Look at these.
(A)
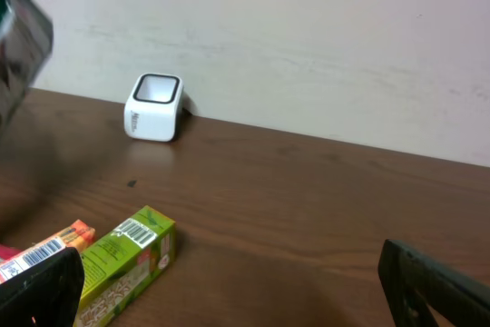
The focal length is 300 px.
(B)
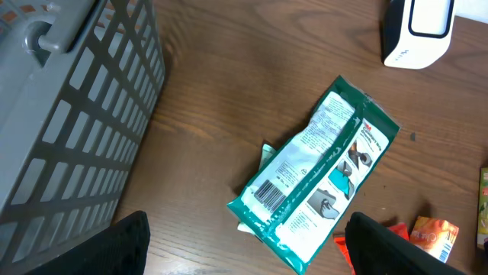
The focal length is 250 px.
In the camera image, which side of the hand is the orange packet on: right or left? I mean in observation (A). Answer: Left.
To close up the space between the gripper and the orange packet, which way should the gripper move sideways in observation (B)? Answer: Right.
